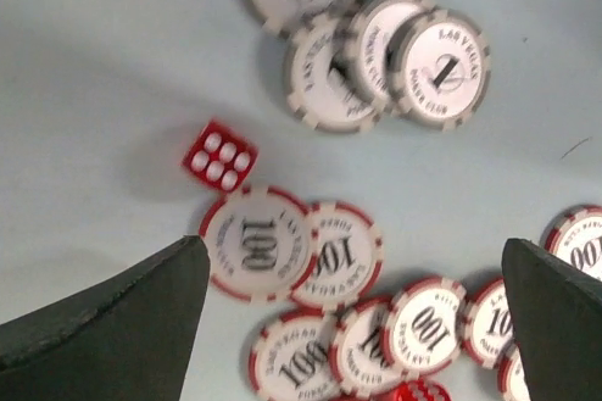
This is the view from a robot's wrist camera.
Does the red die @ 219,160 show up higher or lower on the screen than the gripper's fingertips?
The red die @ 219,160 is higher in the photo.
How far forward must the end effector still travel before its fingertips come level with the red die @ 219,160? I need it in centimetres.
2.3 centimetres ahead.
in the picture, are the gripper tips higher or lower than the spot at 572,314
The gripper tips are higher in the picture.
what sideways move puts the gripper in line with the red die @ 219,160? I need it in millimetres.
Around 38 millimetres to the left.
